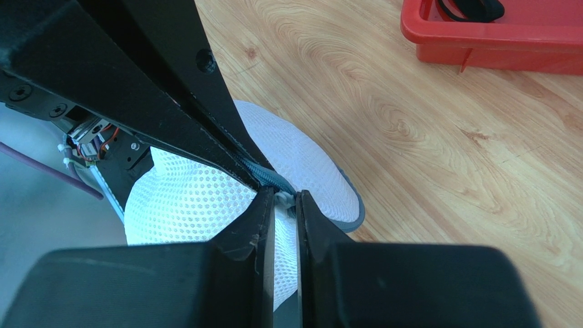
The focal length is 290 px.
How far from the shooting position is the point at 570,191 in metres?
0.243

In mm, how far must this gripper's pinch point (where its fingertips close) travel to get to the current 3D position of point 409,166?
182

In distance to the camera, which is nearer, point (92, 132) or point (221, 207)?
point (221, 207)

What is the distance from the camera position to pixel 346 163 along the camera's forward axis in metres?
0.306

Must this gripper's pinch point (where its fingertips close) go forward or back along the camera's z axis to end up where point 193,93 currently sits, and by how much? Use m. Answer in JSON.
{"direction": "back", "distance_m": 0.044}

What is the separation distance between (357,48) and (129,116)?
0.282 m

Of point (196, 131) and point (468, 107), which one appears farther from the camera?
point (468, 107)

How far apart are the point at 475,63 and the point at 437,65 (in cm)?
3.3

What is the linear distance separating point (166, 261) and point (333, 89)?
310 mm

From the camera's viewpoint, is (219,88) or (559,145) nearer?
(219,88)

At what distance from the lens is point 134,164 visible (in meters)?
0.387

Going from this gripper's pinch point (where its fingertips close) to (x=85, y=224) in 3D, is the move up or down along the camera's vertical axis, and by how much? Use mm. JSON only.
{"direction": "down", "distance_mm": 69}

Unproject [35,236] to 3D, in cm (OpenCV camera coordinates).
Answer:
(-37.7, 11.0, 43.4)

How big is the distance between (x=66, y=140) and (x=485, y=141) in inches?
21.47

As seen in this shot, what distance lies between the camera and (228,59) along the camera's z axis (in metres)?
0.372

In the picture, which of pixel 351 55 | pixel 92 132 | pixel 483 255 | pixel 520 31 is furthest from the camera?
pixel 92 132

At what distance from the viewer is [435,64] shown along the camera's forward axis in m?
0.292

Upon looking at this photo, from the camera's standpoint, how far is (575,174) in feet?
0.799

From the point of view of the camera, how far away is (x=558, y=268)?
23.8 centimetres

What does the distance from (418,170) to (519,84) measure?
0.386ft

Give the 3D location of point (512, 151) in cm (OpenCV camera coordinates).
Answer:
(20.1, -1.0, 26.0)

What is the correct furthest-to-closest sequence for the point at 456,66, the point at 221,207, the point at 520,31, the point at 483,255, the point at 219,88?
the point at 456,66 > the point at 520,31 > the point at 221,207 > the point at 219,88 > the point at 483,255

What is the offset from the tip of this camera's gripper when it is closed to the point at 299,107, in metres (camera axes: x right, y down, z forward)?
(0.014, -0.080, 0.183)

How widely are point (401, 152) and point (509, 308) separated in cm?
27.6

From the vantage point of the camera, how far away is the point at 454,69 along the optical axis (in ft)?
0.937

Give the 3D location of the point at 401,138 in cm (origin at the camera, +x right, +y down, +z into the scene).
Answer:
(11.3, -2.4, 29.2)

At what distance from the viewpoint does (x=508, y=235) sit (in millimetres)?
252
